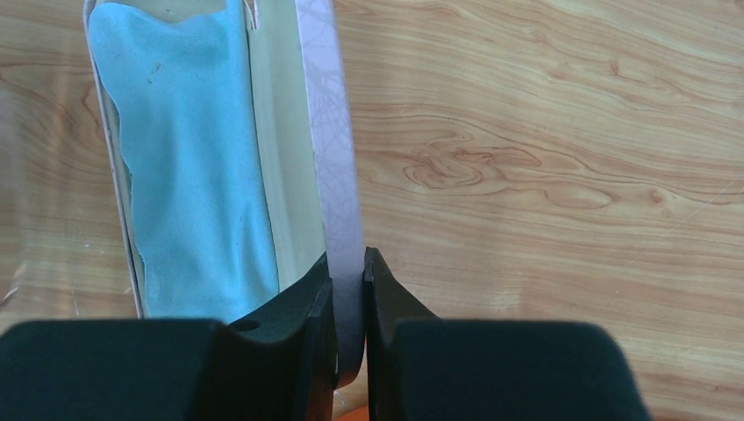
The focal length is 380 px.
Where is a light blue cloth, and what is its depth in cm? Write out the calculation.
Pixel: (174, 69)
Edge pixels: (128, 167), (257, 150)
Apparent span = √((257 − 128)² + (167 − 150)²) = 130 px
Real span ≈ 6.7 cm
Depth = focal length × real span / apparent span = 380 × 6.7 / 130 = 19.6 cm
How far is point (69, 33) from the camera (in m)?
0.19
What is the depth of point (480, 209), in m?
0.22
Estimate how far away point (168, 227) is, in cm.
18.9
